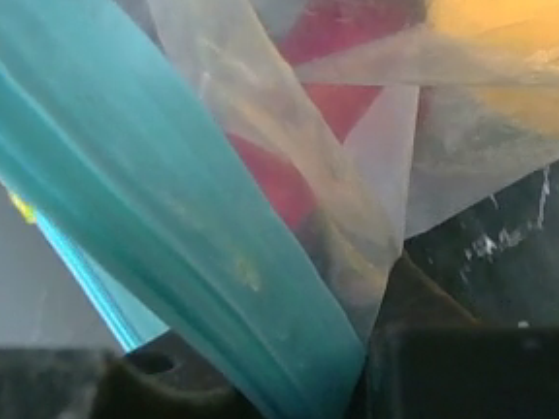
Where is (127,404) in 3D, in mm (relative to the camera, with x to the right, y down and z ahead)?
(-6, 8, 34)

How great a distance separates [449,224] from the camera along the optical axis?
0.385 m

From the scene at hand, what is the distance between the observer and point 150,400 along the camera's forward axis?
34mm

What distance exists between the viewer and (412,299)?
3.73 inches

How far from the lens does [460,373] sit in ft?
0.109

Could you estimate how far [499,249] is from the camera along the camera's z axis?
0.370 m

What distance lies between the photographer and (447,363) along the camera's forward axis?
3.3 centimetres

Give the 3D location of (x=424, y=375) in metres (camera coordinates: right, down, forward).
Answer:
(0.007, 0.007, 0.035)

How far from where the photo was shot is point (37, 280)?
0.641 meters

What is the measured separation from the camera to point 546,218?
35.1 cm

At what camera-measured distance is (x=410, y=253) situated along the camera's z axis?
0.405 meters

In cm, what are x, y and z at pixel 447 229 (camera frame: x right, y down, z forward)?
(8.6, 1.1, 38.7)
